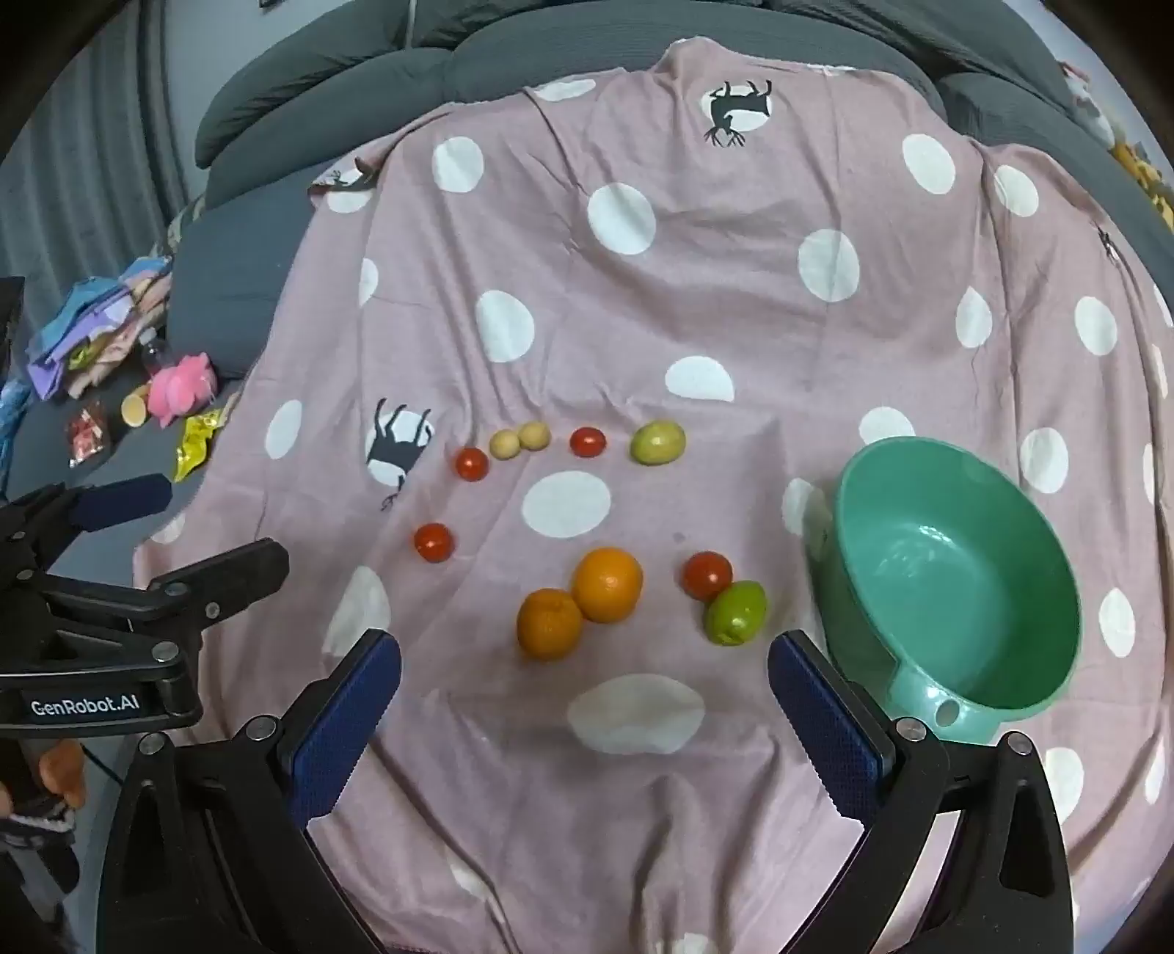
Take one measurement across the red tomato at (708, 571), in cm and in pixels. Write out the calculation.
Actual span ≈ 3.3 cm
Endpoints: (687, 593), (724, 557)
Span in pixels = √((724 - 687)² + (593 - 557)²) = 52 px
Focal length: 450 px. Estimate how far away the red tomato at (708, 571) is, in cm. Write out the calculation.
Depth = focal length × actual span / span in pixels = 450 × 3.3 / 52 = 28.6 cm
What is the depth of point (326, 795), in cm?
6.2
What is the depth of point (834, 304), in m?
0.357
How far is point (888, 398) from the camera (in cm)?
38.4
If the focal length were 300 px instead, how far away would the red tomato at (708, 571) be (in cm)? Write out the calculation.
Depth = focal length × actual span / span in pixels = 300 × 3.3 / 52 = 19.0 cm
